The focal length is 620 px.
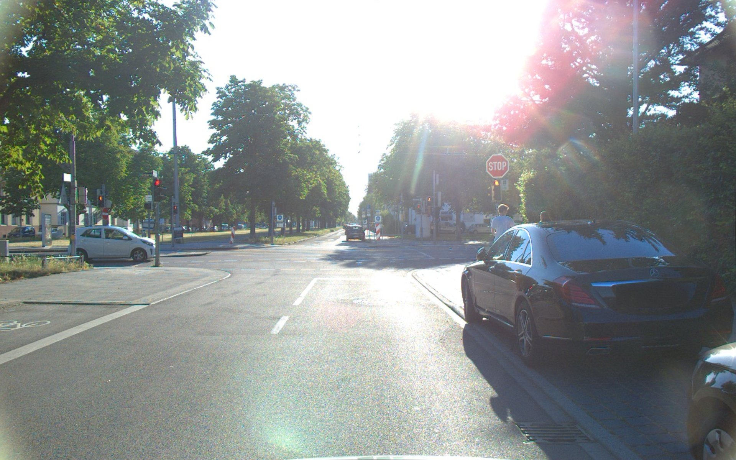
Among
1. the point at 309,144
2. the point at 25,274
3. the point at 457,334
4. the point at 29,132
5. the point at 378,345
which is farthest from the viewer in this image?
the point at 309,144

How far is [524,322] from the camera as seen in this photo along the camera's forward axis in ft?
23.0

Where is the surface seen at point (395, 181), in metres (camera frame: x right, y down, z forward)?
(2.04, -4.10, 59.52)

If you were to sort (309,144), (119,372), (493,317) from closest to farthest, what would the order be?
(119,372) → (493,317) → (309,144)

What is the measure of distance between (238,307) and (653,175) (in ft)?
28.1

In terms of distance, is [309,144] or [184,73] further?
[309,144]

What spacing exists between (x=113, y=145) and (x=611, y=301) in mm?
75401

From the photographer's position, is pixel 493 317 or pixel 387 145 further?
pixel 387 145

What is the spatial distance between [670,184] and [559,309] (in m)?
7.46

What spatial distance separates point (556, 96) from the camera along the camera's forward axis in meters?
18.2

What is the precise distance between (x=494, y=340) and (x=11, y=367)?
5586mm

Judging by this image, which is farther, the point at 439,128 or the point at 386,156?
the point at 386,156

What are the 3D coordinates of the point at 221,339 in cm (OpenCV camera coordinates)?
(-191, 135, 774)

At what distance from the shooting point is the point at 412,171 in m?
50.9

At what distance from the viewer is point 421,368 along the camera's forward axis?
6484 mm

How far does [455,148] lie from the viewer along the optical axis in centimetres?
4946

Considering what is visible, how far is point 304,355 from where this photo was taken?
7064 mm

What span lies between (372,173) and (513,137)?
48.3 meters

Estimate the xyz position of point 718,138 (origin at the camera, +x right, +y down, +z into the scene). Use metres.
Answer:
(5.54, -1.34, 9.97)

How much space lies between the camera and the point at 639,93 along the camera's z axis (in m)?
16.8

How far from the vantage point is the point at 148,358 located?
6.66m

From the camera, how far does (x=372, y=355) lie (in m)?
7.21

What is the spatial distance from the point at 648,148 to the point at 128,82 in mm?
12236
